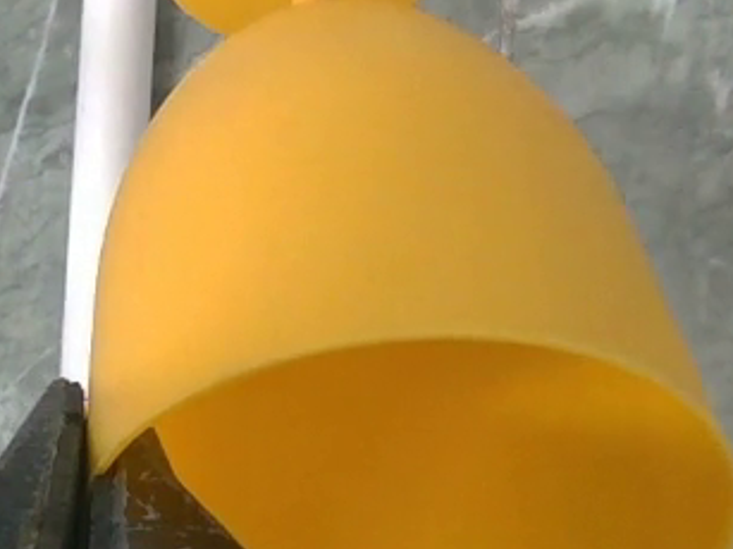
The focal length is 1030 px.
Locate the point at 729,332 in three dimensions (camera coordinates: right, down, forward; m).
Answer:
(0.085, 0.014, 0.271)

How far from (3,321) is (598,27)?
0.231 metres

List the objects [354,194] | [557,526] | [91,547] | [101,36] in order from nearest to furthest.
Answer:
[91,547] → [354,194] → [557,526] → [101,36]

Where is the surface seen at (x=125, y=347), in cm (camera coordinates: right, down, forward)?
(-2.7, 0.8, 11.4)

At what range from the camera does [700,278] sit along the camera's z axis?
0.901 feet

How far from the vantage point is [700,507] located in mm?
134

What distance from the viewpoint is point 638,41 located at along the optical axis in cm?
28.7

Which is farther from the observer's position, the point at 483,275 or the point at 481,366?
the point at 481,366

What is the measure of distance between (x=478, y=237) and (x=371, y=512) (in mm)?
67

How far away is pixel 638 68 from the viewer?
286 mm

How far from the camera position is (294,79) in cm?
13.0

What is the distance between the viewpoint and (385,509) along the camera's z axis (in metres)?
0.162

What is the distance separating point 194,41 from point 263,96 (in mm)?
230

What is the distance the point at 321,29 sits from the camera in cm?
14.1

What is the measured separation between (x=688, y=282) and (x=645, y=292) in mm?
161

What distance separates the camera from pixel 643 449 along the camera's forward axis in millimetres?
142

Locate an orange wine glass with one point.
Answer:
[378,306]

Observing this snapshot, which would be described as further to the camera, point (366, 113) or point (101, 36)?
point (101, 36)
